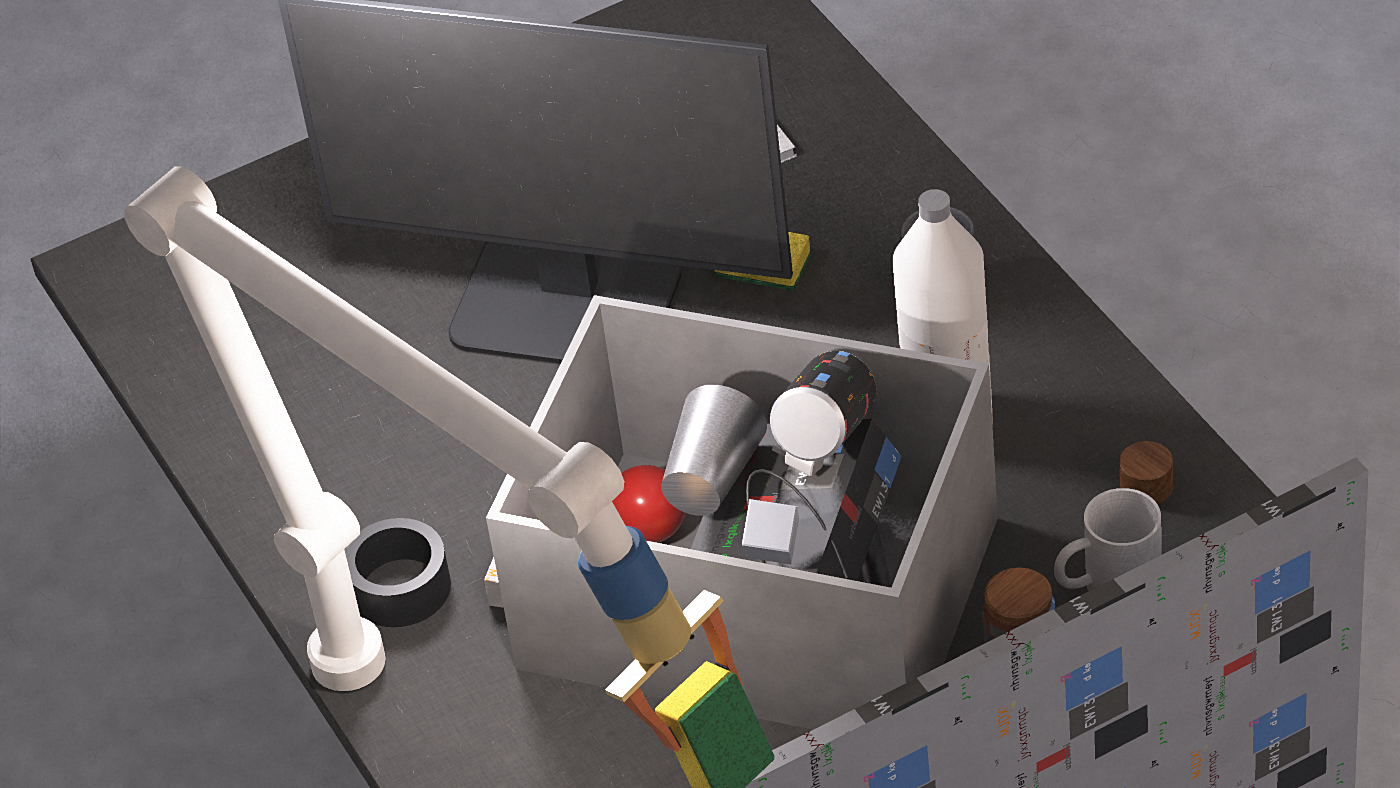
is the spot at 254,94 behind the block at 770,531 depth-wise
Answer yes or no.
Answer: yes
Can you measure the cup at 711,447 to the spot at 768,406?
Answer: 0.15 m
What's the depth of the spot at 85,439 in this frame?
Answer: 5.01 m
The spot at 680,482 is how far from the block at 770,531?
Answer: 0.13 m
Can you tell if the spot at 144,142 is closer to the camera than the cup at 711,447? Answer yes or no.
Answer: no
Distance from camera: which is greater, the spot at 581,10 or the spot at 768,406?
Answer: the spot at 581,10
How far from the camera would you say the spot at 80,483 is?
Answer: 4.95 m
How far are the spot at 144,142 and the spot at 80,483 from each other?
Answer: 0.63 m
